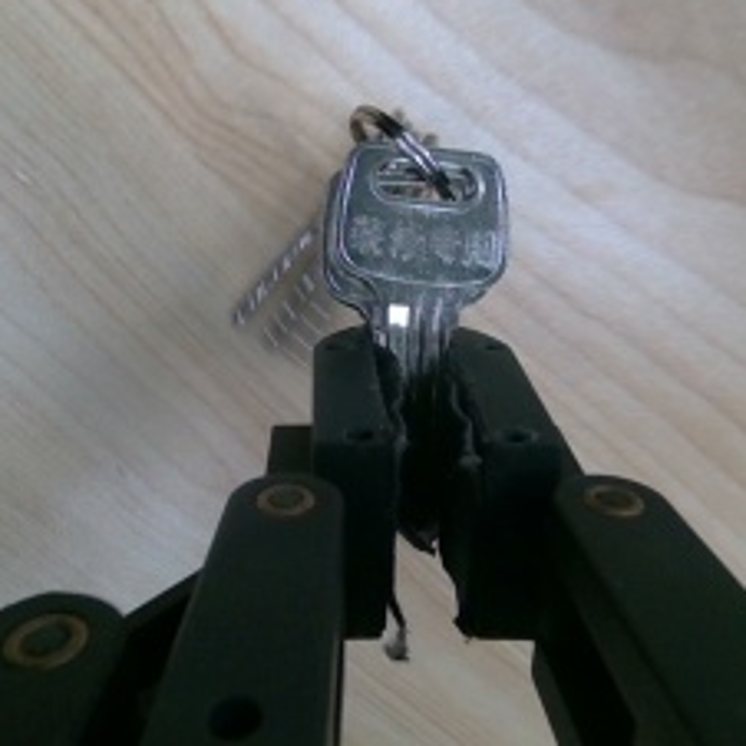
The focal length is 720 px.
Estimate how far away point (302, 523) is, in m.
0.069
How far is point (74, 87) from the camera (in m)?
0.130
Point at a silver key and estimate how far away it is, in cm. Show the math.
Pixel: (414, 242)
Edges: (403, 370), (422, 177)
Span in pixels = sqrt((422 - 403)^2 + (370 - 177)^2) = 194 px
Actual span: about 2.9 cm
Depth = focal length * actual span / span in pixels = 720 * 2.9 / 194 = 10.8 cm
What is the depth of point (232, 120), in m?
0.135
